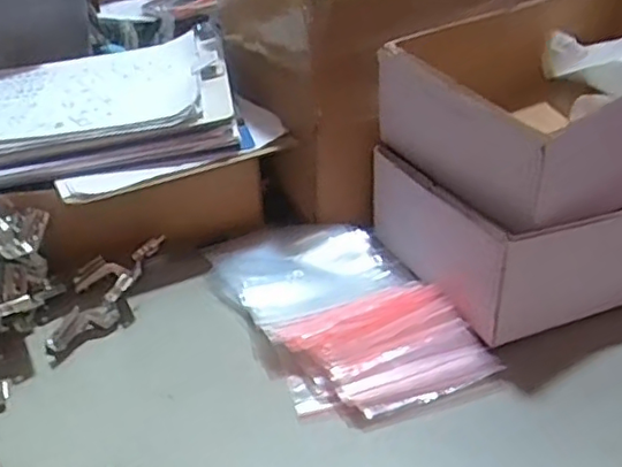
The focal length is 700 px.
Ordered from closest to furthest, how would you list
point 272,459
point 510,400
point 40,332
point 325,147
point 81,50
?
point 272,459 → point 510,400 → point 40,332 → point 325,147 → point 81,50

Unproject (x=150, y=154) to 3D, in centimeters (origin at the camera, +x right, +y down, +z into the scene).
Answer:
(-14.8, -7.3, 63.2)

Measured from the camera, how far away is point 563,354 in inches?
22.15

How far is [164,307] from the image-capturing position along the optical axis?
62.3 centimetres

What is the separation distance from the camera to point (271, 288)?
62.2 cm

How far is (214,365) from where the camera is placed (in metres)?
0.56

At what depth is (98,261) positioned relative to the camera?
2.101 feet

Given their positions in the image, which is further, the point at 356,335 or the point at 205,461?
the point at 356,335

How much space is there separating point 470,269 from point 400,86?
168mm

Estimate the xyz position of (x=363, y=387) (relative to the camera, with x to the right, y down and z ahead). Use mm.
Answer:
(38, 113, 512)

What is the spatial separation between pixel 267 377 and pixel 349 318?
0.08 m

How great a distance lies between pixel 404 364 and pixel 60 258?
32.2 centimetres

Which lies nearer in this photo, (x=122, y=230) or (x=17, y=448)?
(x=17, y=448)

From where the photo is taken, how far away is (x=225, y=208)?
2.228 ft

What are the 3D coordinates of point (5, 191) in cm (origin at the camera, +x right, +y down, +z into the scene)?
(-27.2, -3.7, 60.4)

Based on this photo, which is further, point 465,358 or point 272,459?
point 465,358

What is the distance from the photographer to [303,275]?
0.64m

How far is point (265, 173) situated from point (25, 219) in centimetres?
24.1

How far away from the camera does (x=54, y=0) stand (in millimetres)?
818

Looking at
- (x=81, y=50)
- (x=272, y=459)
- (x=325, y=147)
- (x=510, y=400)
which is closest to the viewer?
(x=272, y=459)

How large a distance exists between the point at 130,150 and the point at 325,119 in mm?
182

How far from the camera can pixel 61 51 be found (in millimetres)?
855

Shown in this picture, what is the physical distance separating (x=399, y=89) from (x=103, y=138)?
0.27 meters
